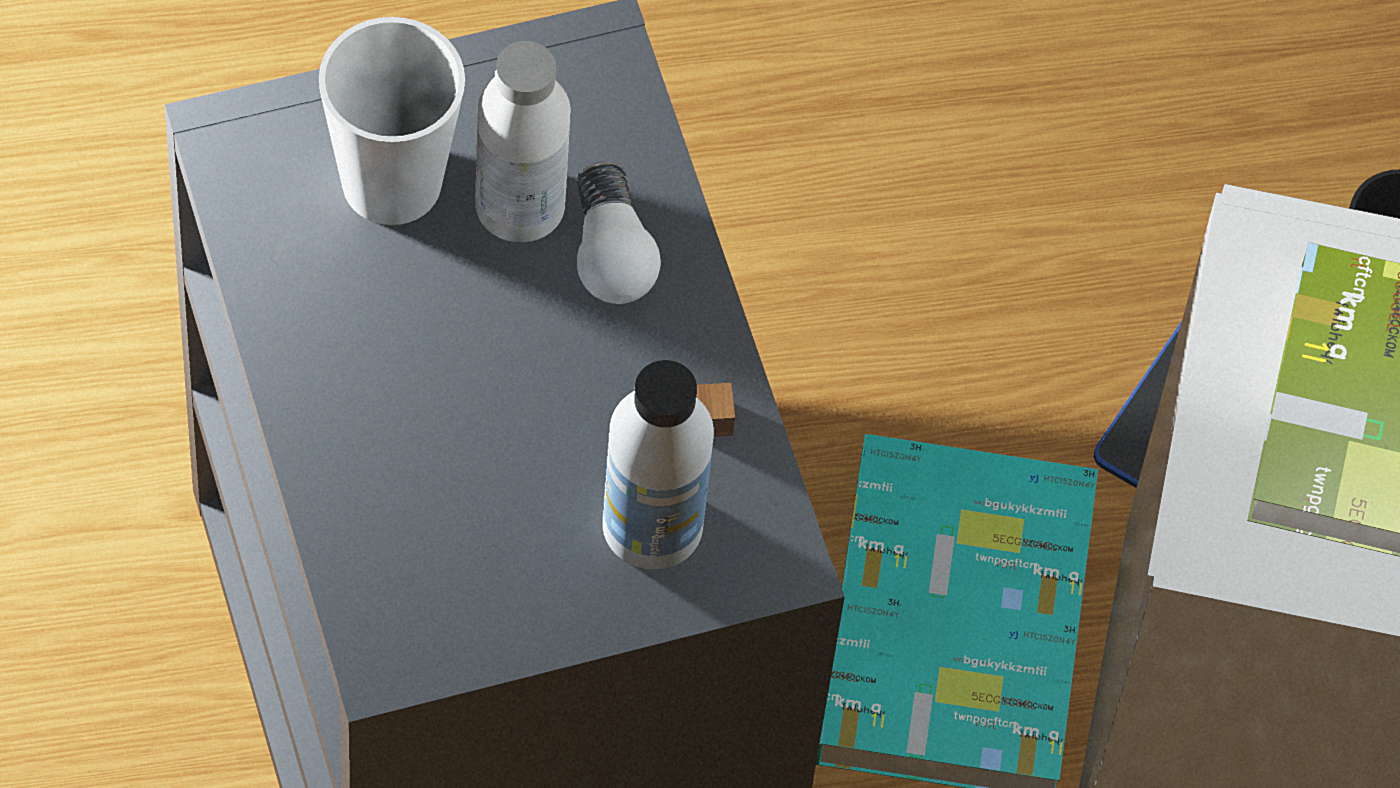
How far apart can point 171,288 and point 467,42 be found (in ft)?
1.603

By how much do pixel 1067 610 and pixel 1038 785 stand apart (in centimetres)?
10.9

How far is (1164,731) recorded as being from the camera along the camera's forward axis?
2890mm

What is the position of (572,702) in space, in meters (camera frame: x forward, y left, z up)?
(2.688, 0.064, -0.156)

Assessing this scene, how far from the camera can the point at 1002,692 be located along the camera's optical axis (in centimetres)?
311.1

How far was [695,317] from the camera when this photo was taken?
9.006 feet

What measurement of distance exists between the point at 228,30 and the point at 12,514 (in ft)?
1.184

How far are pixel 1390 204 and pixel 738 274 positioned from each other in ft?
1.312

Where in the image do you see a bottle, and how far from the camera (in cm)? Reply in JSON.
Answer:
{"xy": [658, 469], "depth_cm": 258.3}

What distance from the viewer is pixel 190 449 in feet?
10.266

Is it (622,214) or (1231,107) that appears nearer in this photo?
(622,214)

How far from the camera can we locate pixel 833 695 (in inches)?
122.24

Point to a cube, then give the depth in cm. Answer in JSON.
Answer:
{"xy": [718, 406], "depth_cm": 269.8}

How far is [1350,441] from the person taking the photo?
2.762 meters

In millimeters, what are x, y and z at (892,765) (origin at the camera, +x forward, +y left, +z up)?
(3107, -112, -217)

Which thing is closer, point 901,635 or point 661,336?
point 661,336

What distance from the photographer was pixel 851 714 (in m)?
3.100

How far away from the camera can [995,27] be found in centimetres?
336.4

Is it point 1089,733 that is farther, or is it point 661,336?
point 1089,733
